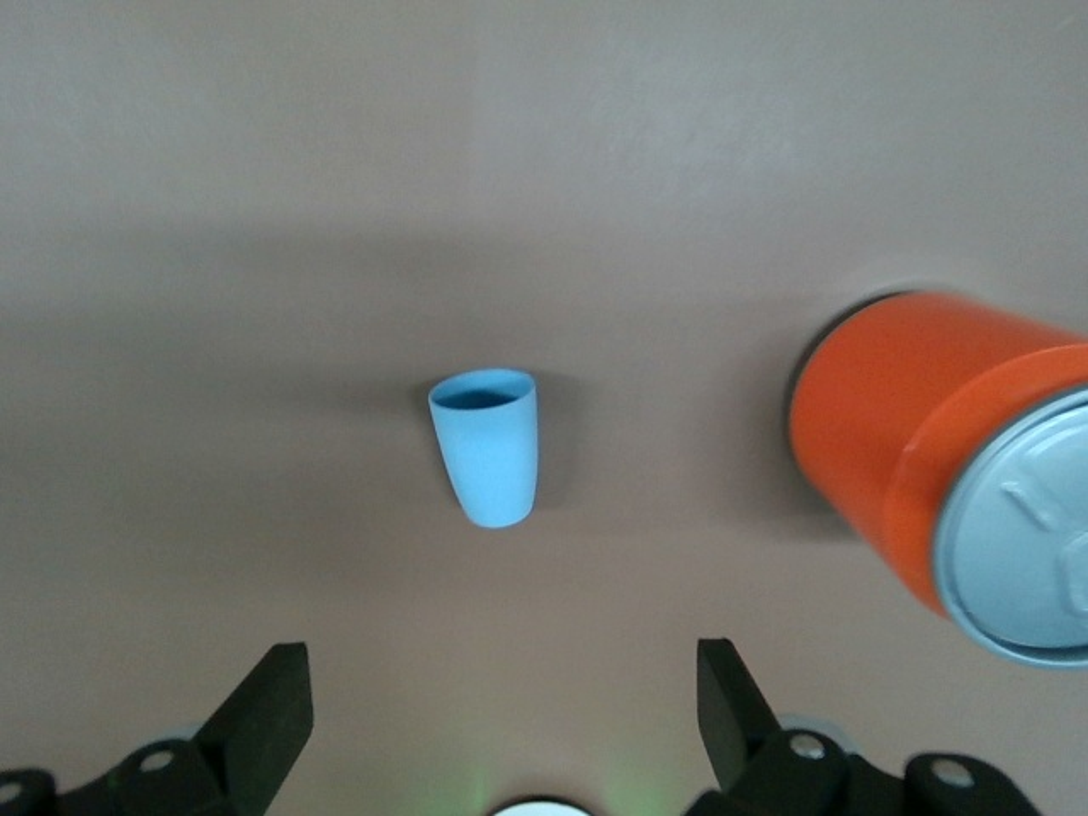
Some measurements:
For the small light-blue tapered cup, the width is seven centimetres.
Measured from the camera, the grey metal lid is thirty-two centimetres away.
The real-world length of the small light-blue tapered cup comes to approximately twelve centimetres.
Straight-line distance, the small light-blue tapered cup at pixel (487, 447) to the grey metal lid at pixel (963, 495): twenty-nine centimetres.
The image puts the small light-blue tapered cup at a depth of forty-seven centimetres.
